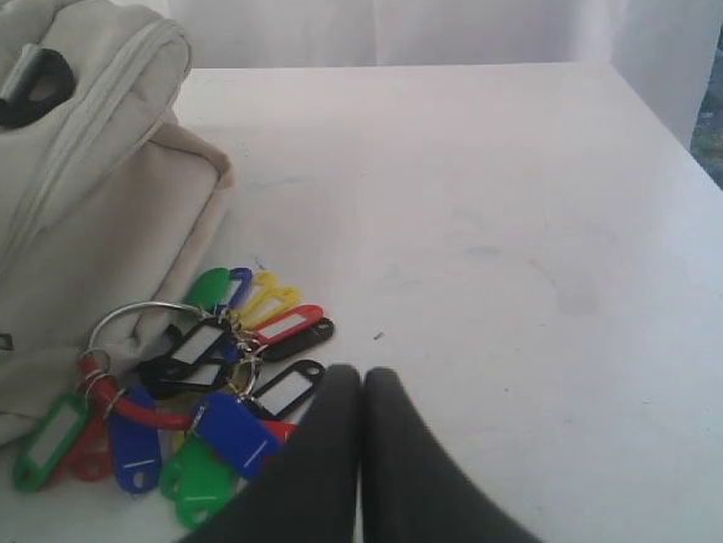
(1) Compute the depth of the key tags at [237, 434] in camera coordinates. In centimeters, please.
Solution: 28.4 cm.
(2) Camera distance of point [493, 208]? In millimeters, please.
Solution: Roughly 457 mm from the viewpoint.
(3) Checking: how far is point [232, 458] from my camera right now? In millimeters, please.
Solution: About 282 mm from the camera.
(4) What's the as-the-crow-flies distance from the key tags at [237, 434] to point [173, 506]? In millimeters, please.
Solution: It comes to 41 mm.
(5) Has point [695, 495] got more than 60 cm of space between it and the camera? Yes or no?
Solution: No.
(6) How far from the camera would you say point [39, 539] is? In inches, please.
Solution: About 10.6 in from the camera.
